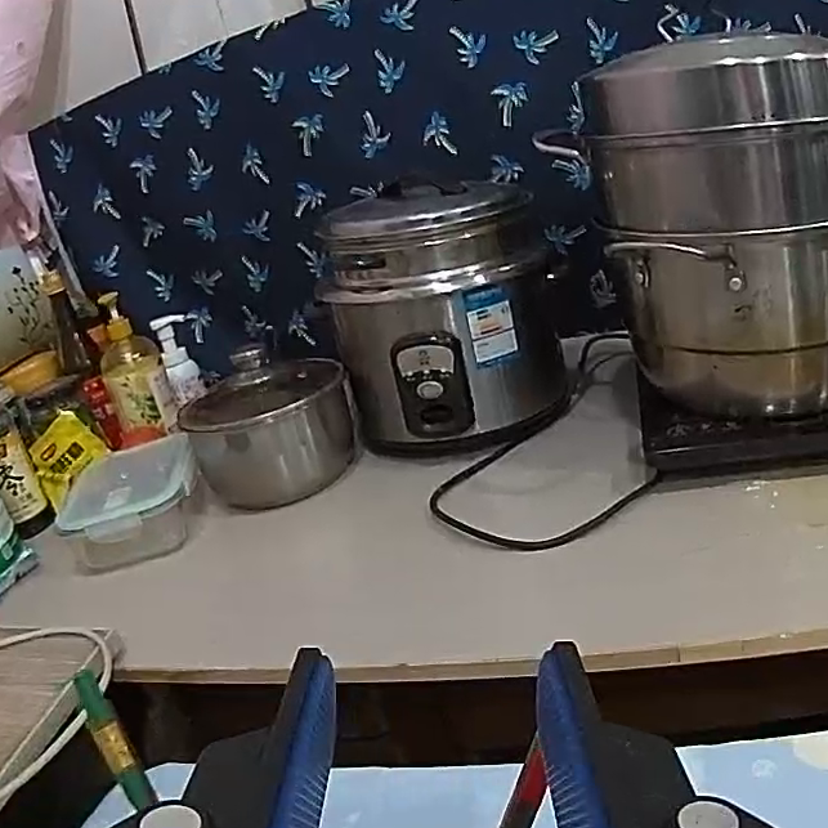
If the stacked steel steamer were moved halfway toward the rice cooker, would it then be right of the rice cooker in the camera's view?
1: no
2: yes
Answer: 2
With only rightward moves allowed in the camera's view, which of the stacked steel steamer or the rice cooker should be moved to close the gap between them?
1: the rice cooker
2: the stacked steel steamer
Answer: 1
